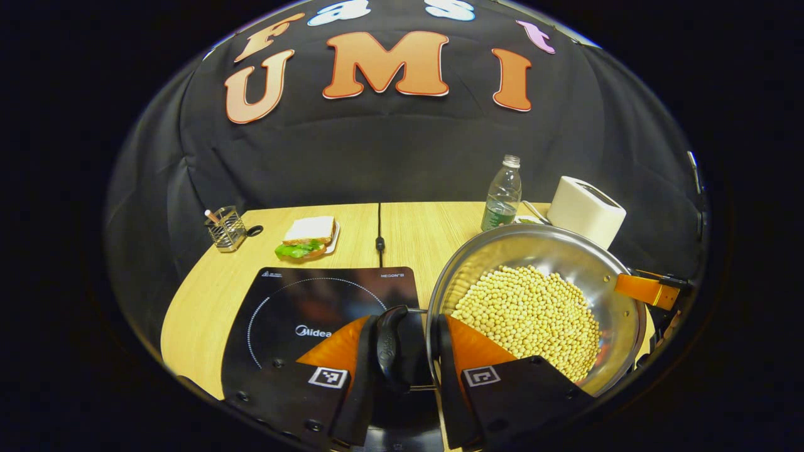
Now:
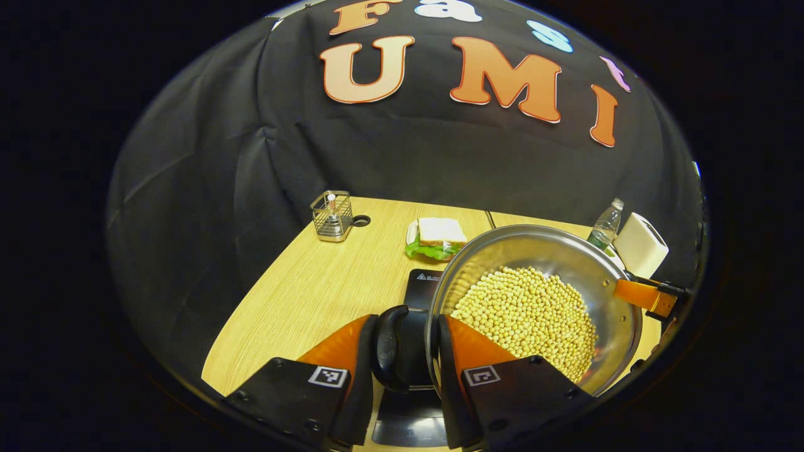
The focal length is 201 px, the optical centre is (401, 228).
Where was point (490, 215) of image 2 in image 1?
[380, 206]
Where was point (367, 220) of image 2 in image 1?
[261, 229]
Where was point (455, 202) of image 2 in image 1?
[353, 199]
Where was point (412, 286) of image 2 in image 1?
[256, 282]
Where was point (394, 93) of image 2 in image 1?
[277, 106]
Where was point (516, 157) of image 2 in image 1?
[405, 141]
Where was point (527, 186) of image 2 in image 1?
[426, 169]
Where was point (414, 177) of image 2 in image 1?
[308, 181]
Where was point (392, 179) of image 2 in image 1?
[290, 186]
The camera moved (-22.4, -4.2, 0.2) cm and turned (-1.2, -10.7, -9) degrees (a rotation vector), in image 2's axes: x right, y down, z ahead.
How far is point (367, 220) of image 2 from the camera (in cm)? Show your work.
In image 1: (261, 229)
Lens distortion: too large to triangulate
Estimated depth: about 57.1 cm
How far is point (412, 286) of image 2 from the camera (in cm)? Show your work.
In image 1: (256, 282)
Lens distortion: too large to triangulate
Estimated depth: about 30.7 cm
